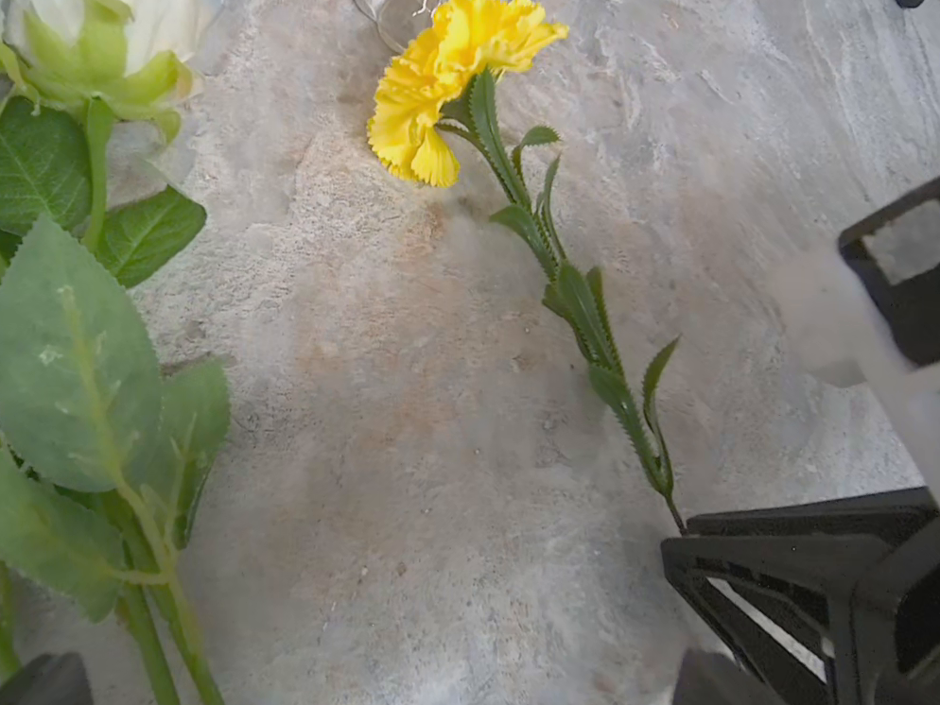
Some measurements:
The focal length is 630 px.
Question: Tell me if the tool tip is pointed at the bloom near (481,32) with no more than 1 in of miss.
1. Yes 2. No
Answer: 2

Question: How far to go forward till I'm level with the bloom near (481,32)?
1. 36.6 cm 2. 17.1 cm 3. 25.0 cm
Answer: 2

